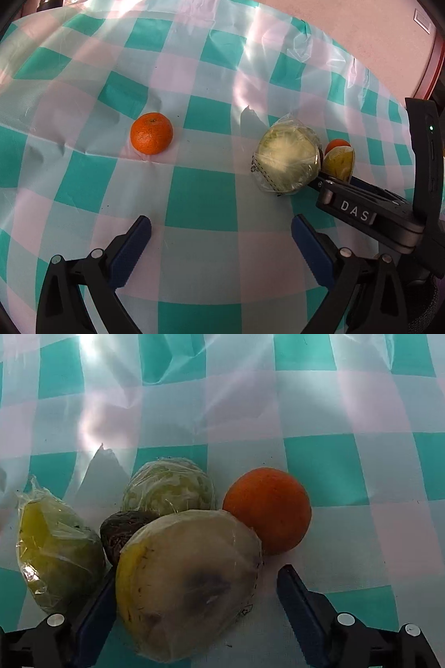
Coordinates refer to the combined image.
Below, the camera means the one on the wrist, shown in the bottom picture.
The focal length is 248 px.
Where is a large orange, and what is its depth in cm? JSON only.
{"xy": [267, 510], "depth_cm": 10.9}
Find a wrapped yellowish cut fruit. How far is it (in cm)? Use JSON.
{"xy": [189, 588], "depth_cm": 8.3}
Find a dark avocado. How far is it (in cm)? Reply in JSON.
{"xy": [123, 532], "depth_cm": 11.2}
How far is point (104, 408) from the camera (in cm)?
19.2
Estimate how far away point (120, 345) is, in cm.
16.7
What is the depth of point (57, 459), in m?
0.19
